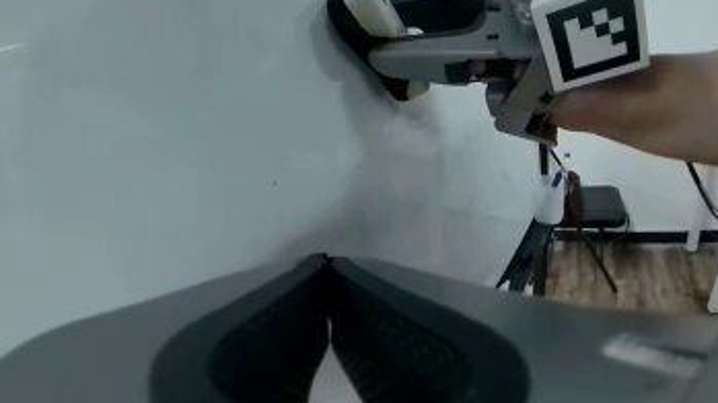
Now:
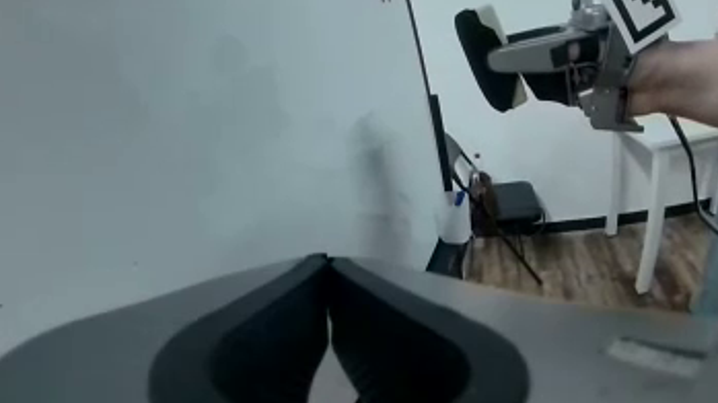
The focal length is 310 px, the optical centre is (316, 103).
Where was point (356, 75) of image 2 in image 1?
hidden
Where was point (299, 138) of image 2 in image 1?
[451, 96]
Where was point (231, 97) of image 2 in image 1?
hidden
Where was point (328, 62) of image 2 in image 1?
hidden
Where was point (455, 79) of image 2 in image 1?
hidden
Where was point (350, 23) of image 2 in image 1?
hidden
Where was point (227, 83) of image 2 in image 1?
hidden
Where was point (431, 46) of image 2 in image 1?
hidden
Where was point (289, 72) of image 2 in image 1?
hidden
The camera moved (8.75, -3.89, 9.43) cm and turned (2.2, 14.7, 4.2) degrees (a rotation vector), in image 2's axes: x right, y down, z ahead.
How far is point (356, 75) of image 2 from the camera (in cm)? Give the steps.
Match in image 1: hidden, so can't triangulate
Estimated depth ≈ 43.8 cm
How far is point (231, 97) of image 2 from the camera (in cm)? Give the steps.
Match in image 1: hidden, so can't triangulate
Estimated depth ≈ 25.4 cm
